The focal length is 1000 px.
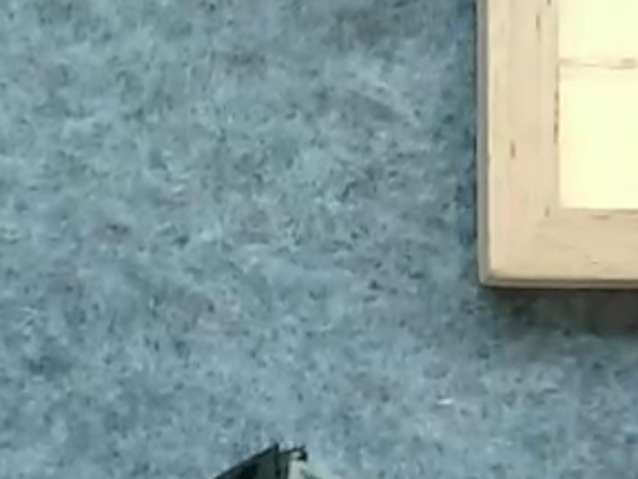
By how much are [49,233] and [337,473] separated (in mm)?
51

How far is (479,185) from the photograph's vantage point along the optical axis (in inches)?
5.36

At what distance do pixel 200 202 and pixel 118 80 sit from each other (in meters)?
0.02

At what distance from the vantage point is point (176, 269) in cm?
13.7

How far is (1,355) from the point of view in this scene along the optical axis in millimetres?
136

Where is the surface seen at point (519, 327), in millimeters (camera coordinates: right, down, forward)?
(27, 12, 135)

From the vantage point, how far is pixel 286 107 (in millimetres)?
141

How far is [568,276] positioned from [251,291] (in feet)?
0.14

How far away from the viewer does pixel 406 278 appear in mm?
136

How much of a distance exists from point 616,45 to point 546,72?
0.55 inches

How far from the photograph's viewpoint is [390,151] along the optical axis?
13.9cm

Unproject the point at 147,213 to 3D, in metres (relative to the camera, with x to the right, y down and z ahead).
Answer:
(-0.024, -0.003, 0.139)

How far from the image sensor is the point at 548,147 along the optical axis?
0.432 ft

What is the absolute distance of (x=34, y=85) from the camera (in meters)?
0.14

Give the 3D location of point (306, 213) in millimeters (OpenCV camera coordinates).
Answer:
(-2, -3, 138)

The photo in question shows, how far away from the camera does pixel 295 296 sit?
13.6cm

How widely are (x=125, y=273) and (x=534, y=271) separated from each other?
0.180 feet

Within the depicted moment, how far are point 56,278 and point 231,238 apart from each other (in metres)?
0.02
